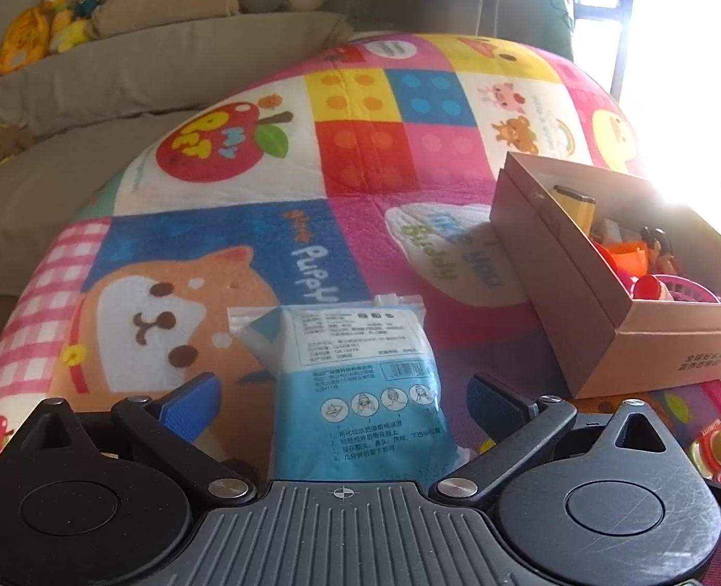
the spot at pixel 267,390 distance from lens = 18 cm
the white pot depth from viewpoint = not visible
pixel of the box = 600,302
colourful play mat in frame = true
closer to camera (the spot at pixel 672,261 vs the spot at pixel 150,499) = the spot at pixel 150,499
